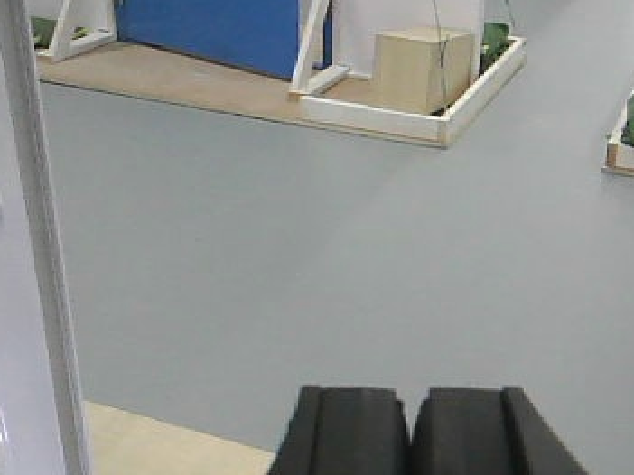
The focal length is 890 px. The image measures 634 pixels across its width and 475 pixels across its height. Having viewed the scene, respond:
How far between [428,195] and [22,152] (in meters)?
1.942

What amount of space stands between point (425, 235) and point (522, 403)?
7.323 ft

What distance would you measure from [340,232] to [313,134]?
0.729 m

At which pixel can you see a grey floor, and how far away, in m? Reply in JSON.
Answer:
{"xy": [430, 264], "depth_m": 2.189}

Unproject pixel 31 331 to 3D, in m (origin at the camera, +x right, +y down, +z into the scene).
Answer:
(-0.228, 0.075, 0.755)

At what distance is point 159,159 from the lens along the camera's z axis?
280.8 cm

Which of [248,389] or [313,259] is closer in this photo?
[248,389]

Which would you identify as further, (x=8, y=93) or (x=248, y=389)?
(x=248, y=389)

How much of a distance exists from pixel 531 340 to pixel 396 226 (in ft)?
1.941

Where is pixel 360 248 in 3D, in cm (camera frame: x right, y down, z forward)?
(10.8, 2.8, 226.8)

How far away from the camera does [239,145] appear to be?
114.30 inches

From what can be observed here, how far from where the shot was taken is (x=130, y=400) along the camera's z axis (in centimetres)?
174.4

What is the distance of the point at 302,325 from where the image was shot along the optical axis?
6.412 ft

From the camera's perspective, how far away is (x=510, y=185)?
2612 millimetres

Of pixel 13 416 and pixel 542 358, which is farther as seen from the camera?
pixel 542 358

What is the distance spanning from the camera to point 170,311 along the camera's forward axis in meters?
2.020

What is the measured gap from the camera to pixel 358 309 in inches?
79.11

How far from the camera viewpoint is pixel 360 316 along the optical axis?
6.494ft
